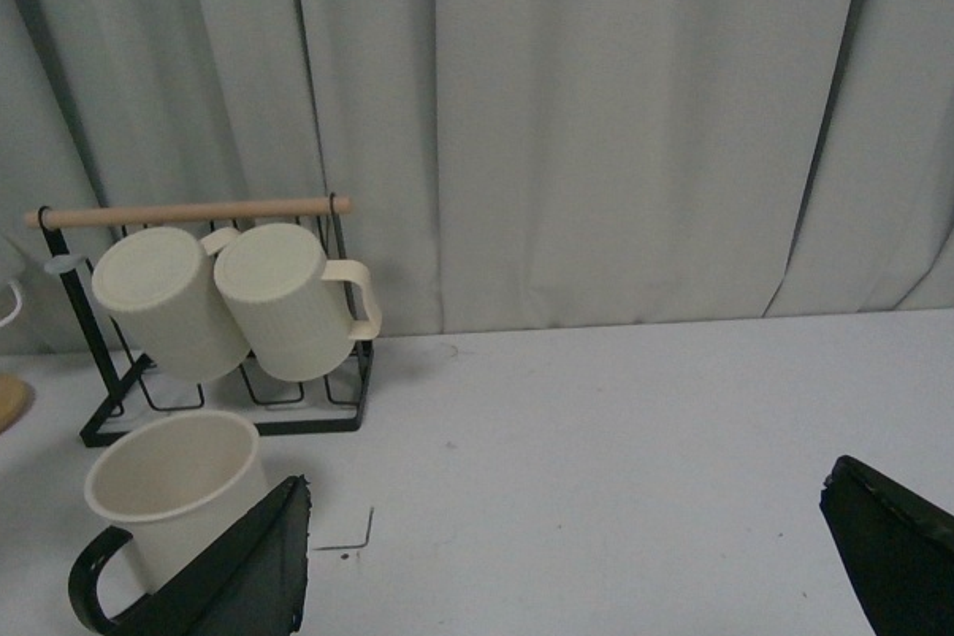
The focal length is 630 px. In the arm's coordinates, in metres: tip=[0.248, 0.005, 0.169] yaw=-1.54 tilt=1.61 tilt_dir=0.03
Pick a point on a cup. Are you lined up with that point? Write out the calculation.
Cup: at (276, 278)
Spot straight below the gripper: below the image
Error right in the image ≈ -0.155 m
Error up in the image ≈ 0.312 m
Image right, in the arm's axes = (cos(yaw), sin(yaw)) = (cos(-1.54), sin(-1.54)) = (0.031, -1.000)
Image up, in the arm's axes = (-sin(yaw), cos(yaw)) = (1.000, 0.031)
Move = error right × image right + error up × image up = -0.155 × (0.031, -1.000) + 0.312 × (1.000, 0.031) = (0.307, 0.165) m
Target = tip + move = (0.248, 0.005) + (0.307, 0.165) = (0.555, 0.170) m
Distance to move = √(0.307² + 0.165²) = 0.349 m
Lined up (within 0.02 m)? 0.349 ≥ 0.02, so no
